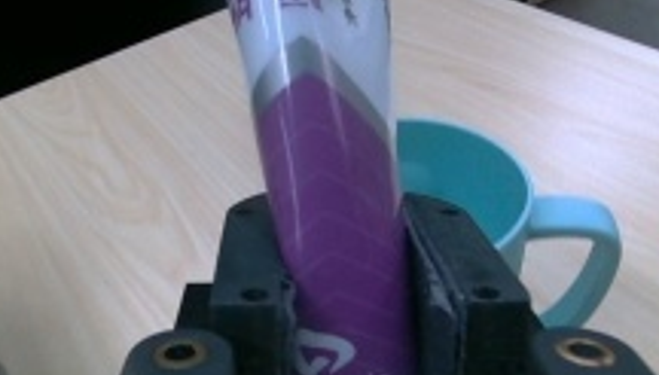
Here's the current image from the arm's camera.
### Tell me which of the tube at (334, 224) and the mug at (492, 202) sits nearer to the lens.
The tube.

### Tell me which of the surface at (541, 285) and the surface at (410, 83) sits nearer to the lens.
The surface at (541, 285).

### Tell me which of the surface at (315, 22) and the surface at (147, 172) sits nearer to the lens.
The surface at (315, 22).

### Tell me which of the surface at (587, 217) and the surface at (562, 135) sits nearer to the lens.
The surface at (587, 217).

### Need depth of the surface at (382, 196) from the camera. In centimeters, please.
9cm.

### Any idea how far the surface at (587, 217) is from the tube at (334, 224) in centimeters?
16cm.

